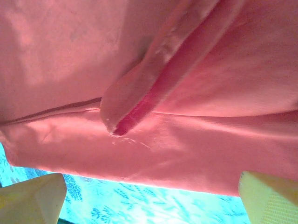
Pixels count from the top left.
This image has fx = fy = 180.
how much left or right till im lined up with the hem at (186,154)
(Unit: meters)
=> Right 0.030 m
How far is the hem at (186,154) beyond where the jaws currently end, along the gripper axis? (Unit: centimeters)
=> 5.6 cm
